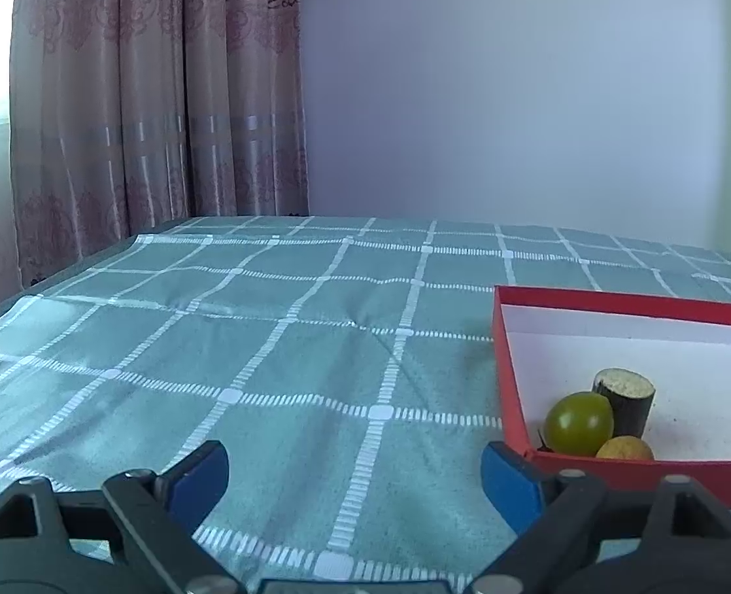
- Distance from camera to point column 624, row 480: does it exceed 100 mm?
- Yes.
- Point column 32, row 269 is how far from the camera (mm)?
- Point column 32, row 269 sits about 707 mm away.
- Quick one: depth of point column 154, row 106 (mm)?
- Roughly 838 mm.
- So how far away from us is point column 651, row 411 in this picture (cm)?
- Close to 24.2 cm.
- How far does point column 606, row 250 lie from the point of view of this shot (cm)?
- It's 57.3 cm away.
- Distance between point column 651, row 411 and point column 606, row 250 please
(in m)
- Around 0.383 m, point to point.
